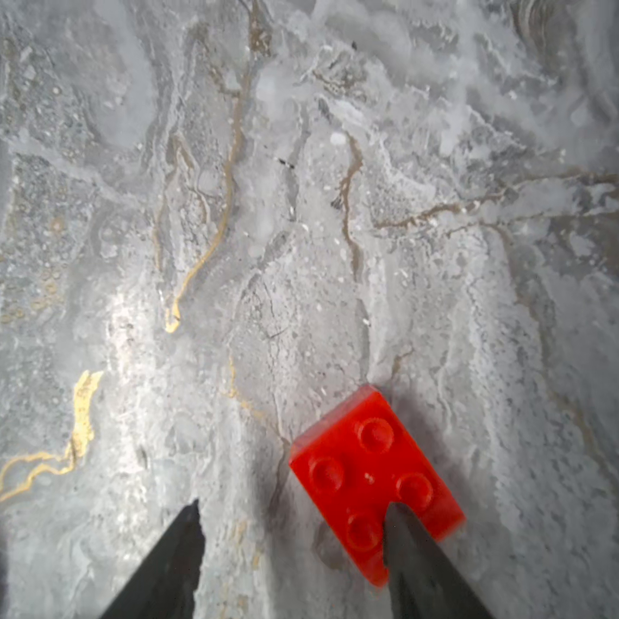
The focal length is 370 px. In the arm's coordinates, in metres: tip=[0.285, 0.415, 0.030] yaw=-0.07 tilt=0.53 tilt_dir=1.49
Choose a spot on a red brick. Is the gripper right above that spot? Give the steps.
Red brick: pixel (373, 480)
Spot straight below the gripper: (299, 494)
Offset right in the picture ≈ 0.020 m
Offset up in the picture ≈ 0.009 m
Picture right, in the arm's axes = (cos(yaw), sin(yaw)) = (cos(-0.07), sin(-0.07)) = (0.998, -0.070)
Picture up, in the arm's axes = (-sin(yaw), cos(yaw)) = (0.070, 0.998)
Move = offset right * picture right + offset up * picture up = 0.020 * (0.998, -0.070) + 0.009 * (0.070, 0.998) = (0.021, 0.008) m
Goal = tip + move = (0.285, 0.415) + (0.021, 0.008) = (0.306, 0.423) m
Distance to move = sqrt(0.021^2 + 0.008^2) = 0.022 m
Lined up (within 0.02 m)? 0.022 >= 0.02, so no
